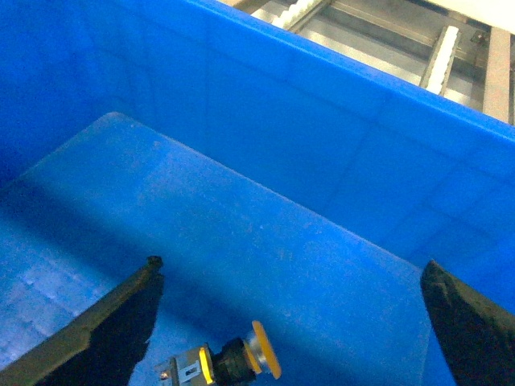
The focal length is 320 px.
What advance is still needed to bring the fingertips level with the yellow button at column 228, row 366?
About 4.9 cm
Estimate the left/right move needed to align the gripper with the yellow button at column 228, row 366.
Left 3.1 cm
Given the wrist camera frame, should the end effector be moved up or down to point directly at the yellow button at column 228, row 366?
Down
